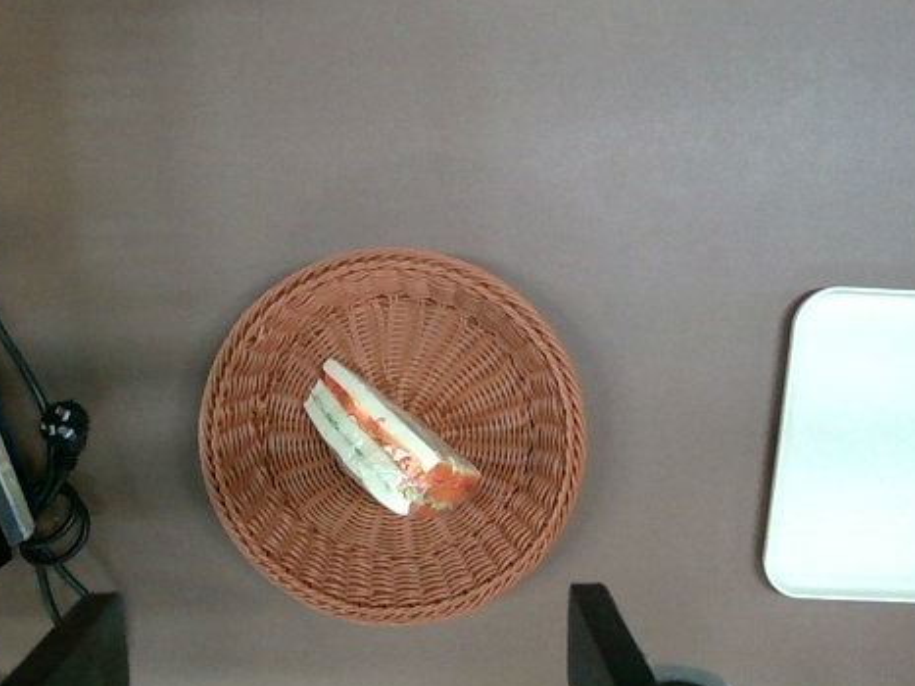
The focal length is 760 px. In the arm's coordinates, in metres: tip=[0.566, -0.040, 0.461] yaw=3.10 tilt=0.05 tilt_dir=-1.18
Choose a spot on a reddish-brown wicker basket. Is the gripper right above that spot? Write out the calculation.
Reddish-brown wicker basket: at (447, 342)
Where the gripper would land: (438, 344)
Offset right in the picture ~ 0.007 m
Offset up in the picture ~ 0.001 m
Picture right, in the arm's axes = (cos(yaw), sin(yaw)) = (cos(3.10), sin(3.10)) = (-0.999, 0.042)
Picture up, in the arm's axes = (-sin(yaw), cos(yaw)) = (-0.042, -0.999)
Move = offset right * picture right + offset up * picture up = 0.007 * (-0.999, 0.042) + 0.001 * (-0.042, -0.999) = (-0.007, -0.001) m
New position = tip + move = (0.566, -0.040) + (-0.007, -0.001) = (0.559, -0.041) m
Distance to move = sqrt((-0.007)**2 + (-0.001)**2) = 0.007 m
Lined up (within 0.02 m)? 0.007 < 0.02, so yes
